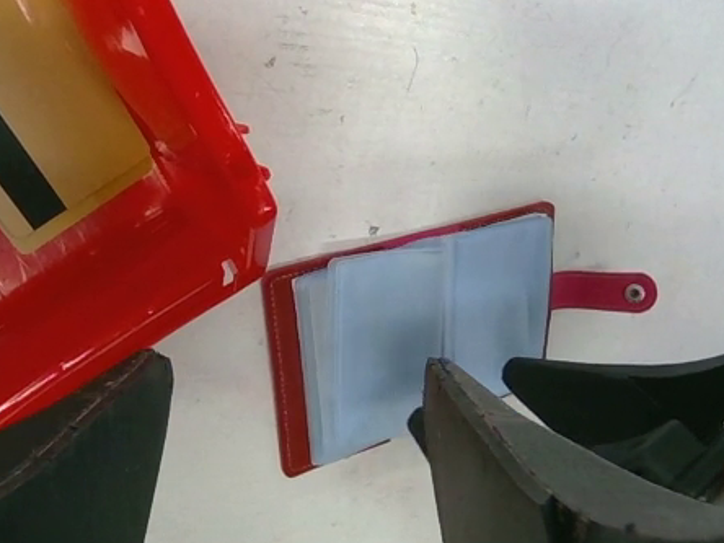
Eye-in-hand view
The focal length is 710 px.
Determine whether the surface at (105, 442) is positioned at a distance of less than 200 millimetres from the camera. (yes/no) yes
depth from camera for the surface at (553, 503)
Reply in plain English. The estimated depth of the surface at (553, 503) from the camera is 74 millimetres.
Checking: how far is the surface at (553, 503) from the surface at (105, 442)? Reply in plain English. Measured point to point, the surface at (553, 503) and the surface at (105, 442) are 67 millimetres apart.
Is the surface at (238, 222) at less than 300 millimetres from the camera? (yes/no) yes
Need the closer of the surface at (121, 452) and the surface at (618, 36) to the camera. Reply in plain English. Comparing the surface at (121, 452) and the surface at (618, 36), the smaller distance from the camera belongs to the surface at (121, 452).
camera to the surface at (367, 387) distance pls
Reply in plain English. The surface at (367, 387) sits 329 millimetres from the camera.
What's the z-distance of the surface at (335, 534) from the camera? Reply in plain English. From the lens, the surface at (335, 534) is about 361 millimetres away.
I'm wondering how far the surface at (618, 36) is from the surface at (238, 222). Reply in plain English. The distance separating the surface at (238, 222) and the surface at (618, 36) is roughly 240 millimetres.
